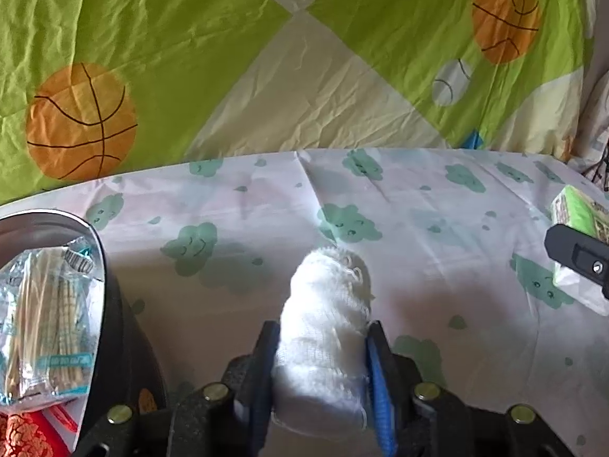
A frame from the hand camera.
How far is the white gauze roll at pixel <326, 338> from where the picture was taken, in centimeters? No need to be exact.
10 centimeters.

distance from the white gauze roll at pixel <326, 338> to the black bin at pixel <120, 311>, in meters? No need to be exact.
Around 0.09 meters, point to point.

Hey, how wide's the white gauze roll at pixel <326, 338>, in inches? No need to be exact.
Around 1 inch, I'd say.

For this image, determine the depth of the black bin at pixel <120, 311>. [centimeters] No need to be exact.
I'd estimate 12 centimeters.

